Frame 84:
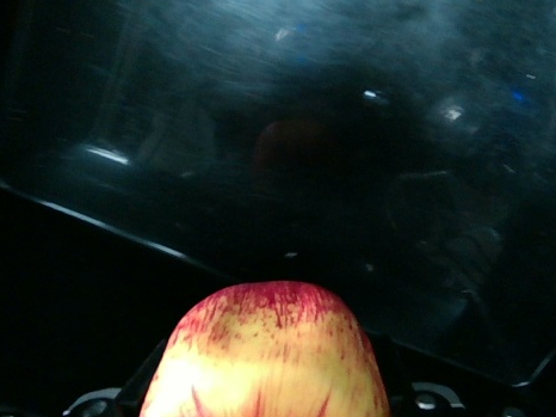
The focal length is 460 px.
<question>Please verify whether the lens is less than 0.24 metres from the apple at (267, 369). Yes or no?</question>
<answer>yes</answer>
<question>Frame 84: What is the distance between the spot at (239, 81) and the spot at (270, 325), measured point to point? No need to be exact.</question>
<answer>approx. 0.11 metres</answer>
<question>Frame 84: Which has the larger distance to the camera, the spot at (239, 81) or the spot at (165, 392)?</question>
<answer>the spot at (239, 81)</answer>
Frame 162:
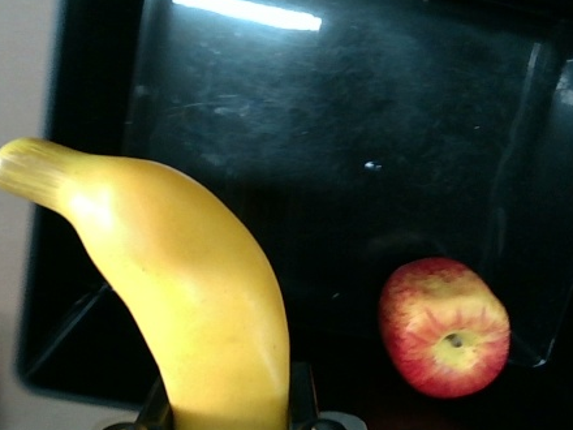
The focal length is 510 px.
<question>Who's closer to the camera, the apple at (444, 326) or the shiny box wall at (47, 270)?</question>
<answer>the shiny box wall</answer>
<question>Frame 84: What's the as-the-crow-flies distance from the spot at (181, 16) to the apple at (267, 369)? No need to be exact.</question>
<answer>approx. 0.15 metres</answer>
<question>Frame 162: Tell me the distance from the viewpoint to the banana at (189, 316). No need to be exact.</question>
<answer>approx. 0.12 metres</answer>
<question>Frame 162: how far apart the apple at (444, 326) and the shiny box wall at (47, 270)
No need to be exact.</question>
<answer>approx. 0.21 metres</answer>
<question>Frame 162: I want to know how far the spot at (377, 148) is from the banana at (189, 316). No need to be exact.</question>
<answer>approx. 0.21 metres</answer>
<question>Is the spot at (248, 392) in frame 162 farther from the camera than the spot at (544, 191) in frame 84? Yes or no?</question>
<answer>no</answer>
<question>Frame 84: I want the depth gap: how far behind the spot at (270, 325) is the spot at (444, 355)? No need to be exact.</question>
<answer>approx. 0.12 metres</answer>
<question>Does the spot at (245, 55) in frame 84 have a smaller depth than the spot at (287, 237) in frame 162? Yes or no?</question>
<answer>yes</answer>
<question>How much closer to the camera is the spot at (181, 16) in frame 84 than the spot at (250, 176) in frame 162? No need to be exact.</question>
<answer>0.12 metres</answer>
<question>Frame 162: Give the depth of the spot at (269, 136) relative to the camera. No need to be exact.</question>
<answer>approx. 0.30 metres</answer>
